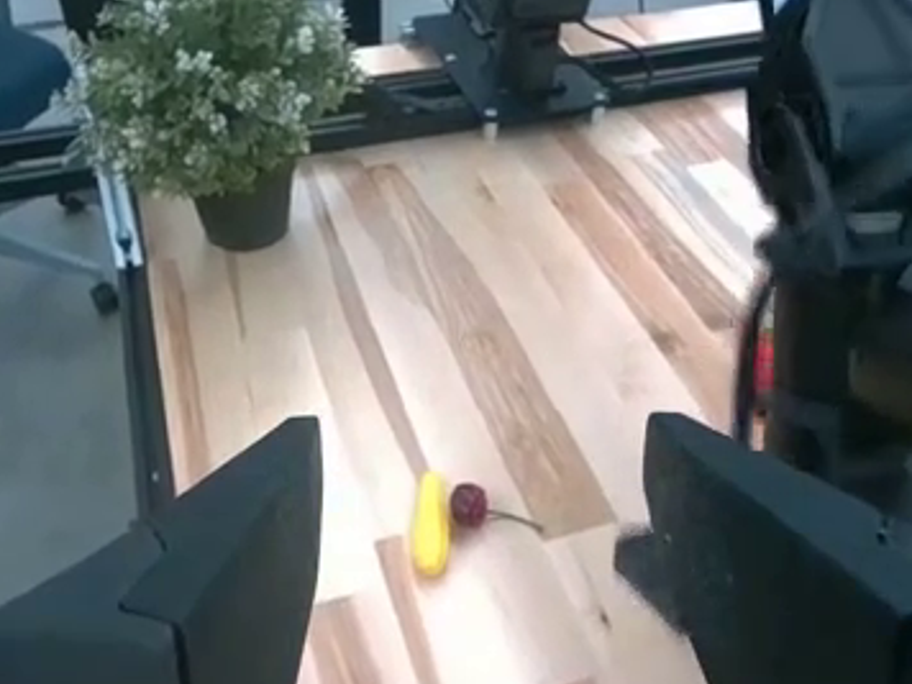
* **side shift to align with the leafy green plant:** Left by 12.7 cm.
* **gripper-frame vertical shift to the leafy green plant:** Up by 1.4 cm.
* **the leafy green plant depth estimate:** 49.6 cm.
